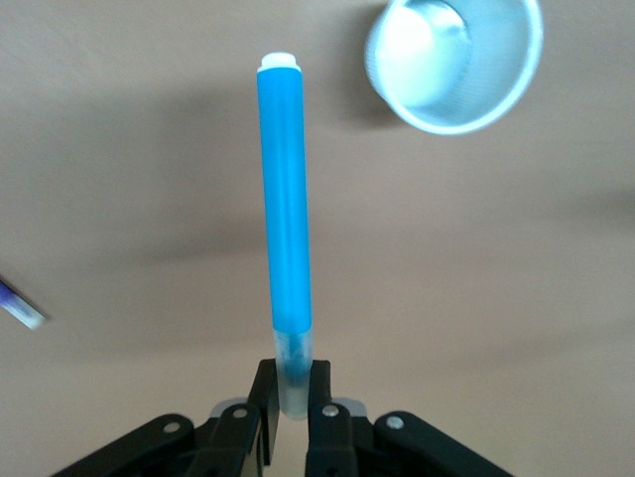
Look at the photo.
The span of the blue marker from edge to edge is 1.4 centimeters.
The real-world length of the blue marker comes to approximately 12.7 centimeters.
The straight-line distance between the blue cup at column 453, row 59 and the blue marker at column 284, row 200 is 24.1 centimeters.
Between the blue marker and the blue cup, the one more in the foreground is the blue marker.
